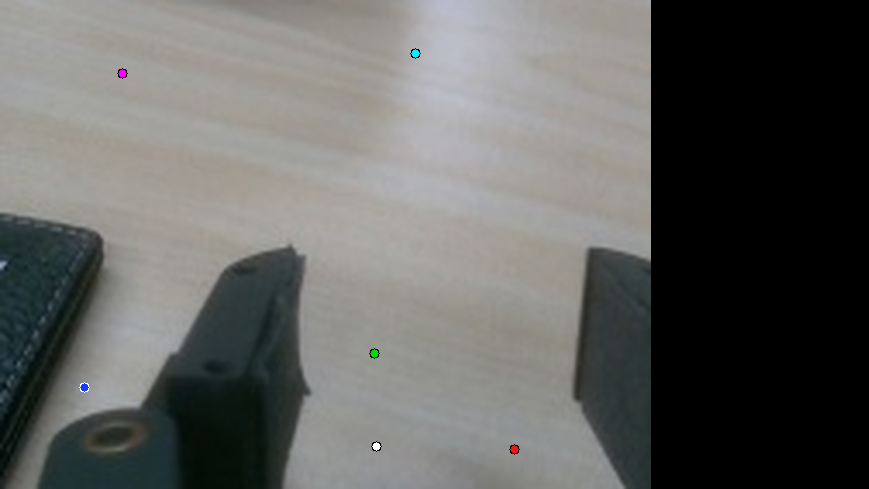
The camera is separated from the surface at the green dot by 132mm.
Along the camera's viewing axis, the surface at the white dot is 120mm out.
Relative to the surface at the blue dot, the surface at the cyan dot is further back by 62mm.
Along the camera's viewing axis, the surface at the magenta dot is 181mm out.
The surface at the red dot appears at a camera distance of 120mm.
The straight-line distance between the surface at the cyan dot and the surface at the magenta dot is 71mm.
